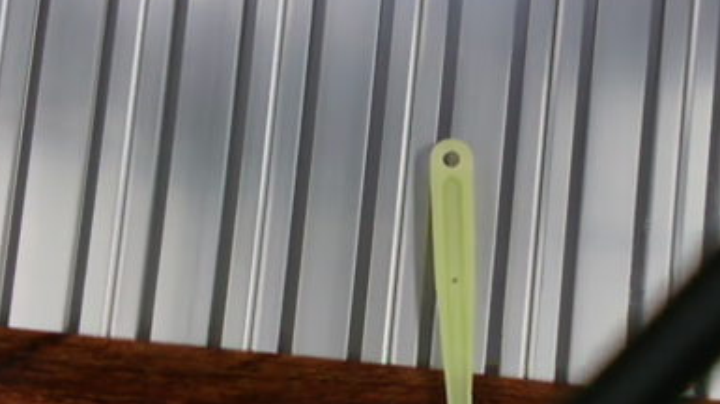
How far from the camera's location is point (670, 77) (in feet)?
1.584

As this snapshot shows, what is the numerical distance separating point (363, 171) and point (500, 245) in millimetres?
90

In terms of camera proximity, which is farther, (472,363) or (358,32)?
(358,32)

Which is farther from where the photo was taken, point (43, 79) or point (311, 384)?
point (43, 79)

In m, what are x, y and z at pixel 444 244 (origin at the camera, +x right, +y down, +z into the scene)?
(0.047, 0.023, 0.469)

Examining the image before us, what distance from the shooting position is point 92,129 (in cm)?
50.5

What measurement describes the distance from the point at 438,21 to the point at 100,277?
24.3 cm

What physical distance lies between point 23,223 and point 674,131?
1.235 ft

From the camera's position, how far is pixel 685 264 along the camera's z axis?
47.2 cm

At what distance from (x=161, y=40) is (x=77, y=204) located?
0.106m

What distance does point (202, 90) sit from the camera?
503 millimetres

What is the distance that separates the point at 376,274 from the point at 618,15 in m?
0.207

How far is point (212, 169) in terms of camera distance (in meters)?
0.498

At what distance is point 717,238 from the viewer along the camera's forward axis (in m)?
0.472

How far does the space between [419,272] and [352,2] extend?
16.2cm

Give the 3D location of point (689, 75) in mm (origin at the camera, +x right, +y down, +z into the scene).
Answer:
(192, -74, 482)

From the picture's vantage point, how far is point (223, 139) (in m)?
0.499

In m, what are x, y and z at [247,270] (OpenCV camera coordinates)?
(-0.064, 0.039, 0.489)

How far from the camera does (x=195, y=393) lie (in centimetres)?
48.1

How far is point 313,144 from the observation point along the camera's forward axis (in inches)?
19.49
